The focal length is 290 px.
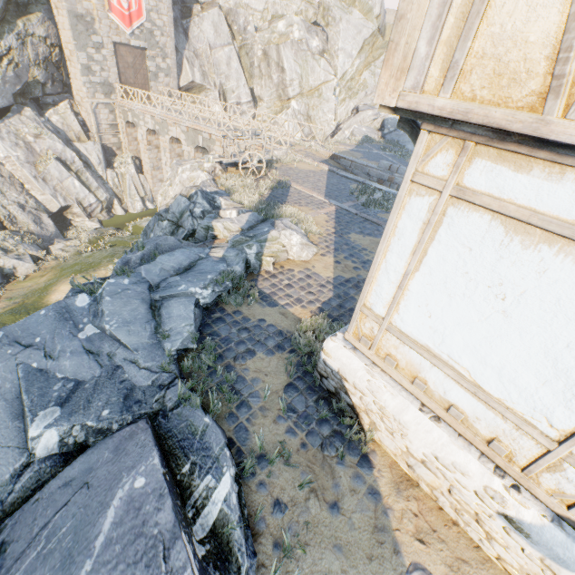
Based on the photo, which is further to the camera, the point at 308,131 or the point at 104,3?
the point at 308,131

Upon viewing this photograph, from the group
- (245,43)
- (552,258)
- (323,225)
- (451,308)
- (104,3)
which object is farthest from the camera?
(245,43)

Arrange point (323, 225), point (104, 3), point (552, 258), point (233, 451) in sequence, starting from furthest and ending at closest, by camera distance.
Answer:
point (104, 3) > point (323, 225) > point (233, 451) > point (552, 258)

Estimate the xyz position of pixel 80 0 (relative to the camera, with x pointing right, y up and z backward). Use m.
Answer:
(-14.85, 20.58, -20.80)

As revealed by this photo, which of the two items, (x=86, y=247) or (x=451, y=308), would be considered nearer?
(x=451, y=308)

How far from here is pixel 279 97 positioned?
33.3 m

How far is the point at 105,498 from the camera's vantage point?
242 centimetres

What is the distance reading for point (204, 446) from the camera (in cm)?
364

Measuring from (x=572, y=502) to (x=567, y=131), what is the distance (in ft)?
11.0

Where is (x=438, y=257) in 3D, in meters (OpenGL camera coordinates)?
(1.59, 0.32, -3.06)

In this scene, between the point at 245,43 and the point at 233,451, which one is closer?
the point at 233,451

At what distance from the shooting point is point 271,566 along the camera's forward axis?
3.03 metres

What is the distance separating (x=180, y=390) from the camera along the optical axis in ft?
13.6

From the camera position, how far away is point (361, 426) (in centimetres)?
431

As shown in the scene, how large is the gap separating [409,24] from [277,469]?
491 centimetres

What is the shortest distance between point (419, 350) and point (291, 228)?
591 cm

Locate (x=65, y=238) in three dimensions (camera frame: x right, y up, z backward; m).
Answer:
(-16.67, 3.66, -21.77)

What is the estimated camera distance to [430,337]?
11.2 feet

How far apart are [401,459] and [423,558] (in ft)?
3.27

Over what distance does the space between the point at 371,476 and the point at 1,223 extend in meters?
26.4

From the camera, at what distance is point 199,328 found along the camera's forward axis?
5.50 m

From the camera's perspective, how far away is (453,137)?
8.50ft

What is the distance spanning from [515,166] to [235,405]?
14.2 ft
